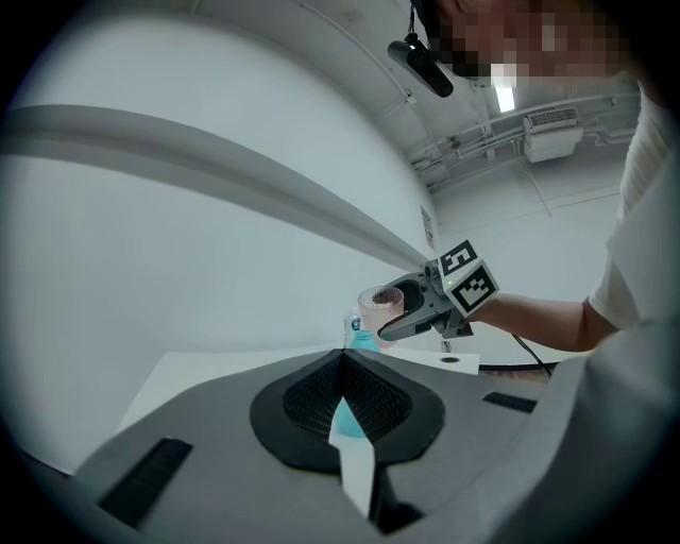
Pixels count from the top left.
Which is closest to the camera between the container at (366, 341) and the surface at (328, 182)? Format: JSON
=> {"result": "container at (366, 341)"}
please estimate depth for the surface at (357, 215)
(in feet) Format: JSON
=> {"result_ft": 3.1}
Who's farther from the camera here, the surface at (453, 344) or the surface at (438, 198)? Format: JSON
=> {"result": "surface at (438, 198)"}
Guess how far the surface at (461, 204) is from the lens. (in feet) Format: JSON
=> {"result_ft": 7.4}
